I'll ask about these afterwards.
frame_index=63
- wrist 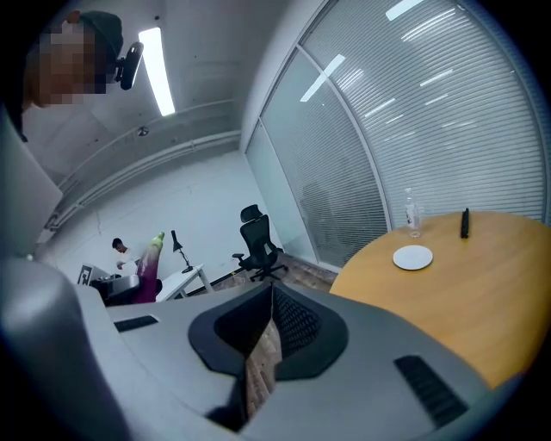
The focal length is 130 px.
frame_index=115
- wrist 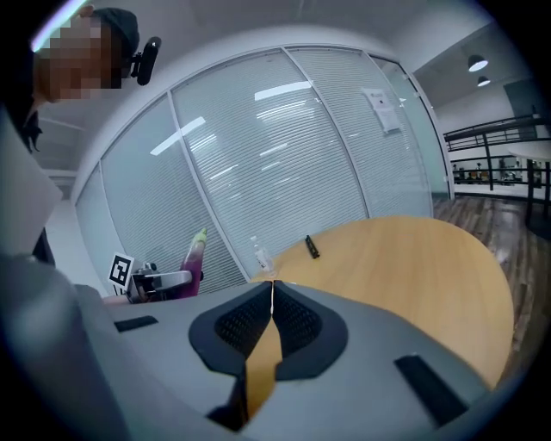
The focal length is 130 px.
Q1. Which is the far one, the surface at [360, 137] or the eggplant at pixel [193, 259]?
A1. The surface at [360, 137]

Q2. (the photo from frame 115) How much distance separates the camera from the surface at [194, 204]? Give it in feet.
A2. About 3 ft

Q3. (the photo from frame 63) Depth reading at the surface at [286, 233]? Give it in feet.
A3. About 8 ft

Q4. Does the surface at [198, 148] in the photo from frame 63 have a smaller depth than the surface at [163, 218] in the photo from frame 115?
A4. Nope

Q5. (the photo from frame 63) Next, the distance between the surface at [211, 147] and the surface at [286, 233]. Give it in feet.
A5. About 9 ft

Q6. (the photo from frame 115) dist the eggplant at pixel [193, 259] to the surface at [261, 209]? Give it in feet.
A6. About 2 ft

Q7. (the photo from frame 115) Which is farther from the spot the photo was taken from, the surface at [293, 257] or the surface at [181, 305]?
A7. The surface at [293, 257]

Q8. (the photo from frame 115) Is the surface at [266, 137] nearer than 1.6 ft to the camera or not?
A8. Nope

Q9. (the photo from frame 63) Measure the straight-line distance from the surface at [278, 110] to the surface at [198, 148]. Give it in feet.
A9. About 7 ft

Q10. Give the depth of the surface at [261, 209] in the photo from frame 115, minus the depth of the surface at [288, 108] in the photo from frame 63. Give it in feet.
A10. -1 ft

